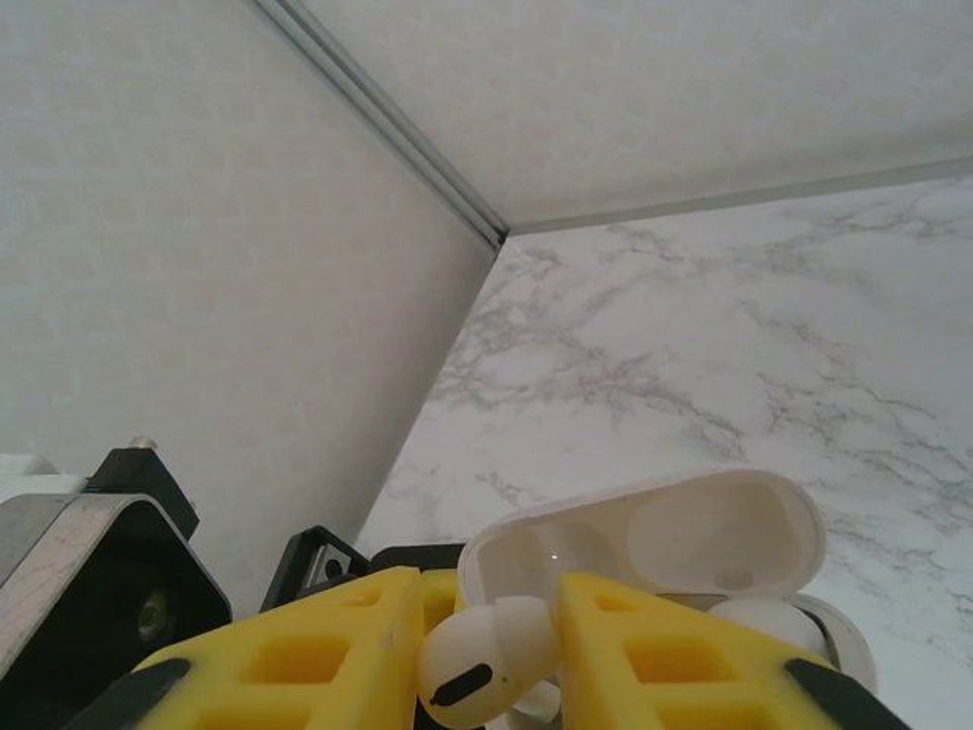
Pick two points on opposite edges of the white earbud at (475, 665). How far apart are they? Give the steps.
Real size ≈ 2.2 cm
Opposite edges: (418, 694), (554, 626)
Size in the image = √((554 - 418)² + (694 - 626)²) = 152 px
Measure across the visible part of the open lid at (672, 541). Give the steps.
Real size ≈ 5.9 cm
Opposite edges: (459, 564), (823, 526)
Size in the image = √((823 - 459)² + (564 - 526)²) = 366 px
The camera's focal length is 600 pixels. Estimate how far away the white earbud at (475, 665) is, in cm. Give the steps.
Depth = focal length · real size / size in the image = 600 · 2.2 / 152 = 8.7 cm
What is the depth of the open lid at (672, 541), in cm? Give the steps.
Depth = focal length · real size / size in the image = 600 · 5.9 / 366 = 9.7 cm
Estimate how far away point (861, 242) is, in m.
0.479
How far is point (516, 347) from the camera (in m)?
0.688
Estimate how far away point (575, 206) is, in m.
0.760
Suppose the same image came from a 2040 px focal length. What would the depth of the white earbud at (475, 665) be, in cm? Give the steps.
Depth = focal length · real size / size in the image = 2040 · 2.2 / 152 = 29.5 cm
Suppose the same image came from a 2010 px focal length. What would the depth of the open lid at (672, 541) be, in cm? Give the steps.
Depth = focal length · real size / size in the image = 2010 · 5.9 / 366 = 32.4 cm
